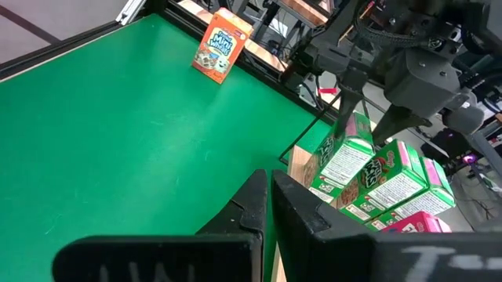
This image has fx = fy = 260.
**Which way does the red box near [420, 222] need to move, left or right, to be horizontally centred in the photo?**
left

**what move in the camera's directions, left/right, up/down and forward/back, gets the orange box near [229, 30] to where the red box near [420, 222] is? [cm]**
21.8 to the right, 28.8 down, 19.9 back

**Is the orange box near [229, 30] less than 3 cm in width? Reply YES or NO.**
NO

